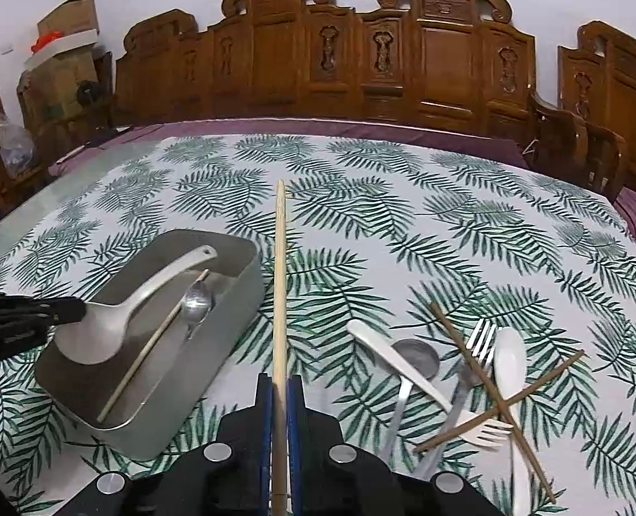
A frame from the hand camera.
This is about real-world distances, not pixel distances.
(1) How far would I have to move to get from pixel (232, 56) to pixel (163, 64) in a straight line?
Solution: 447 millimetres
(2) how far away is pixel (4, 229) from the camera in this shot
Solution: 556 millimetres
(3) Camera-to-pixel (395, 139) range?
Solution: 1078 millimetres
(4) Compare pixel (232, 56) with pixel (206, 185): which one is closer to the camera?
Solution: pixel (206, 185)
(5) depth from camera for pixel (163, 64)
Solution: 1480 millimetres
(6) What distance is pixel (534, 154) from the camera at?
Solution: 930 millimetres
